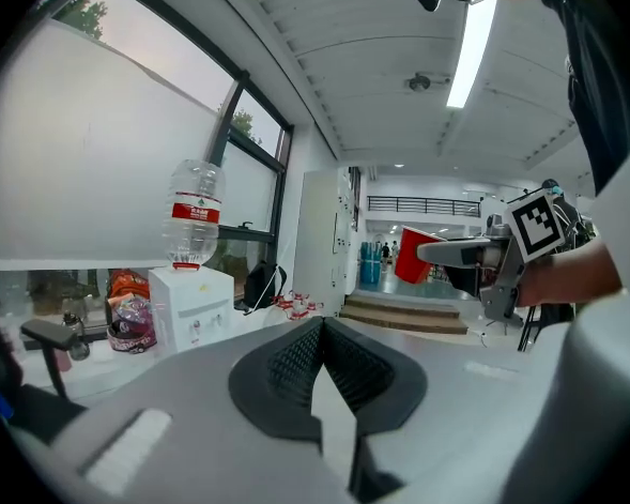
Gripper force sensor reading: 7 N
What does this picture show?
A wide-angle view over a black gripper shows a bright indoor room with a water dispenser by the windows on the left and, on the right, a person's arm with a handheld gripper holding a red cup.
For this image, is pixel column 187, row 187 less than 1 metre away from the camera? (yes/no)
yes
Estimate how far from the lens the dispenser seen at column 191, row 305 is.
Approximately 0.48 metres.
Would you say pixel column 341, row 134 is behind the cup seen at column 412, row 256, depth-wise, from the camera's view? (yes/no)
yes
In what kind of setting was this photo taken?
It was taken indoors, in a large, bright room with white walls and tall windows.
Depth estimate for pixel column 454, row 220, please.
4.98 metres or so.
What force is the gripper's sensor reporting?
The gripper's force sensor is reporting 7 N.
